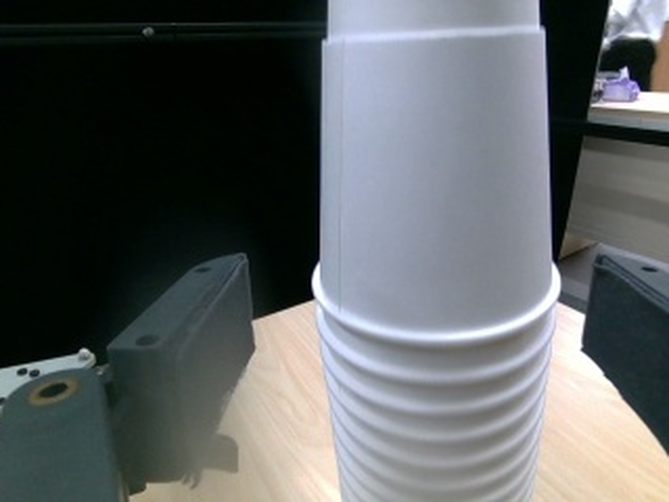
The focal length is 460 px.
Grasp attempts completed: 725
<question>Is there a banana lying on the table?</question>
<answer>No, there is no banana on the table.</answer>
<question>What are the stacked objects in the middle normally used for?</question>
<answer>Holding drinks.</answer>
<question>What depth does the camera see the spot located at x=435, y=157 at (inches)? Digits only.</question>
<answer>4.5</answer>
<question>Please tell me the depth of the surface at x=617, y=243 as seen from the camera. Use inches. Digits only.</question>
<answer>62.4</answer>
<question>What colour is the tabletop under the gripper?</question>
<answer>The tabletop is a light wood colour.</answer>
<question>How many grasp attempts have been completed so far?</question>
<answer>725 grasp attempts have been completed.</answer>
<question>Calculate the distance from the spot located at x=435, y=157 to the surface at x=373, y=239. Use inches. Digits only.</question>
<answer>1.1</answer>
